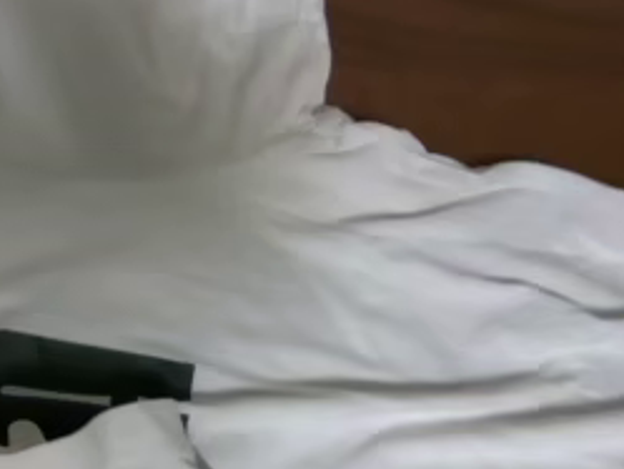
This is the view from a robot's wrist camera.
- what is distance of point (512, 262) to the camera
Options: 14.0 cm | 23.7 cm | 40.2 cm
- 40.2 cm
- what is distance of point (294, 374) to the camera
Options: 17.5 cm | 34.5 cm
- 34.5 cm
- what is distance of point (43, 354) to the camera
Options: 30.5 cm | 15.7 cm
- 30.5 cm
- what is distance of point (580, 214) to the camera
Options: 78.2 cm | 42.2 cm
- 42.2 cm
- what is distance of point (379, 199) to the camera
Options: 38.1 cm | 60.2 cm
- 38.1 cm
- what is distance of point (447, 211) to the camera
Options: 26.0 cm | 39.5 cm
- 39.5 cm
